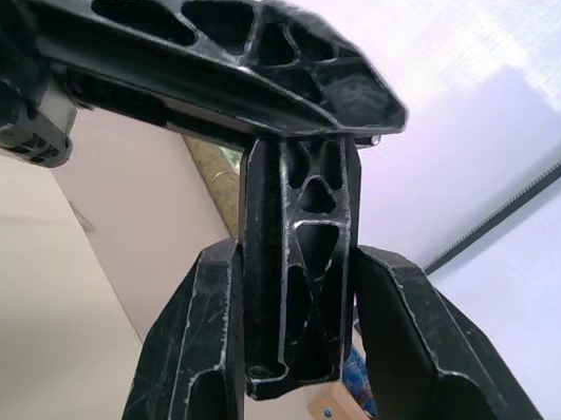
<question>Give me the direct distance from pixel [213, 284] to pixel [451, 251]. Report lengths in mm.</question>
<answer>585 mm.</answer>
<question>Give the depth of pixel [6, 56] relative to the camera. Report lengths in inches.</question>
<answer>2.8 in.</answer>
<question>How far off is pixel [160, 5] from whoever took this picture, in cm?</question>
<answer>7.2 cm.</answer>
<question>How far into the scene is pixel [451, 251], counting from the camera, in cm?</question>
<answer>59.7 cm.</answer>
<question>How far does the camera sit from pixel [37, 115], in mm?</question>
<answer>79 mm.</answer>
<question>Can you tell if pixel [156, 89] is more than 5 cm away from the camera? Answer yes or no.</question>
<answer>Yes.</answer>
